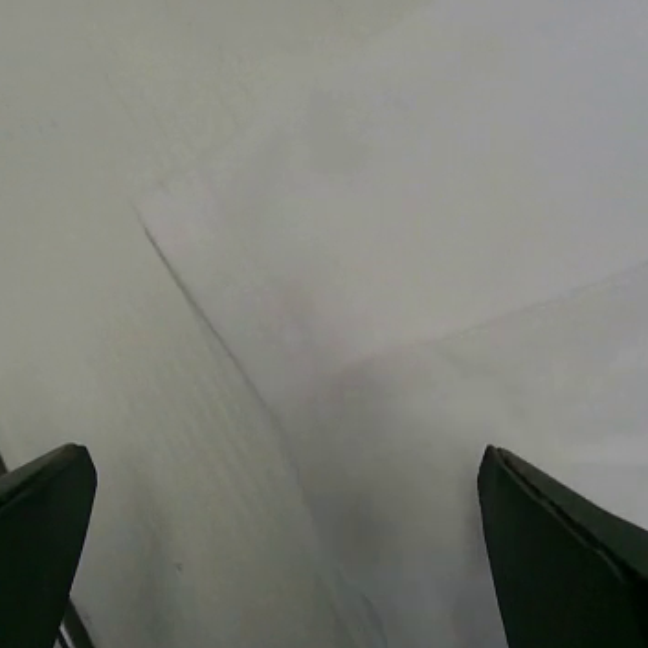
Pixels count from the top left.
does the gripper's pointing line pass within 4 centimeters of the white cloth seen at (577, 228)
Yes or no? no
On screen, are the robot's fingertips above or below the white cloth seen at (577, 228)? Below.
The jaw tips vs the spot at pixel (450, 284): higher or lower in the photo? Lower.
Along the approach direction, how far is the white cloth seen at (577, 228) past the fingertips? 2.6 inches.
